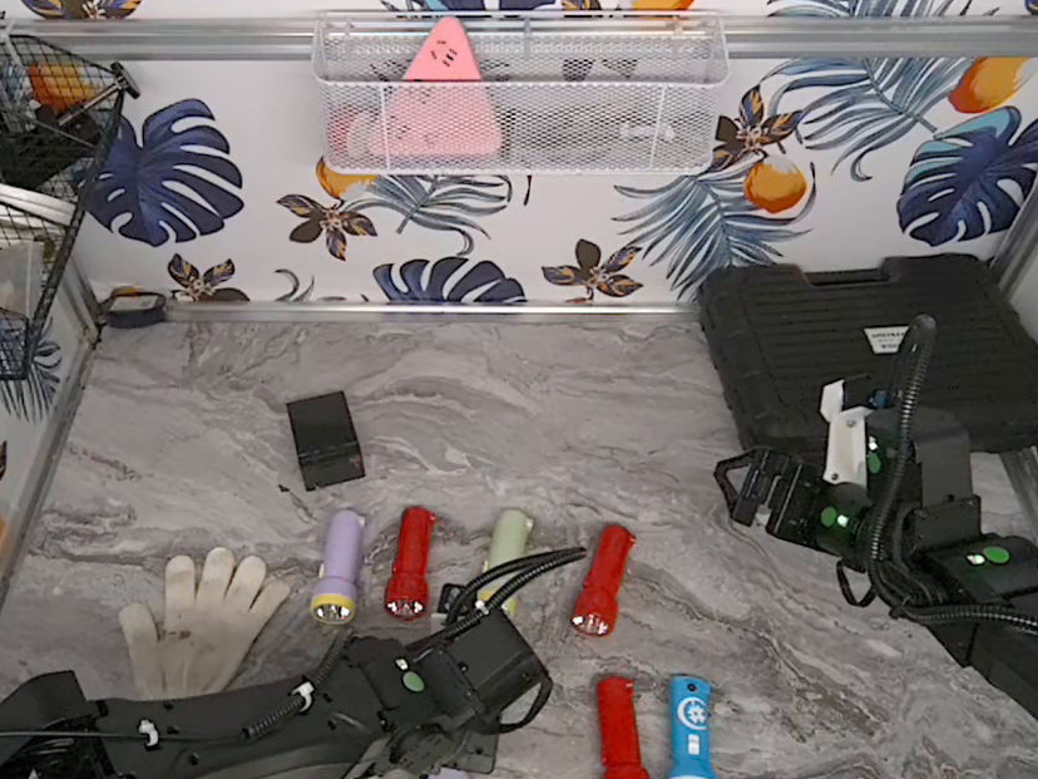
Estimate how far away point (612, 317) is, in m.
1.284
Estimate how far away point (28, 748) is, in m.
0.451
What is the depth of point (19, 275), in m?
0.824
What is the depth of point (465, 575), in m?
0.989
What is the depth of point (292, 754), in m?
0.531
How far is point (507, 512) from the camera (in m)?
1.027
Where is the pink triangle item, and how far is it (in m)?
(440, 108), 0.921 m
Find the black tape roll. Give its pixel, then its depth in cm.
(131, 305), 124.1 cm
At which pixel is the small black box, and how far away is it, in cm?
(324, 428), 107.2 cm
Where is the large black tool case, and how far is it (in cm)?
(983, 365), 111.3 cm
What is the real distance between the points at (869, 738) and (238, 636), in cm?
62.4
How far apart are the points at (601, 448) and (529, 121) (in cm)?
38.1
